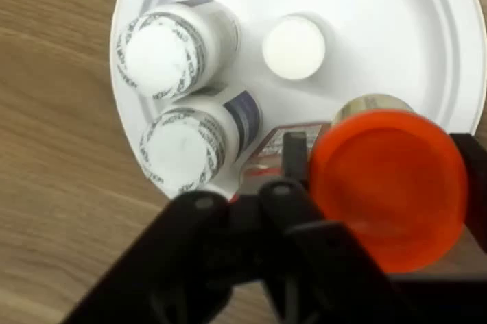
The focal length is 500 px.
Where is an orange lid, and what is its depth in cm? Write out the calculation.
Location: (387, 167)
Endpoints: (335, 126), (456, 240)
Span in the image = √((456 − 335)² + (240 − 126)²) = 166 px
True span ≈ 4.9 cm
Distance = focal length × true span / span in the image = 500 × 4.9 / 166 = 14.8 cm
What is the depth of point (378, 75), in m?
0.299
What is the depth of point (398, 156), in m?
0.152
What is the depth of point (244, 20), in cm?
30.5
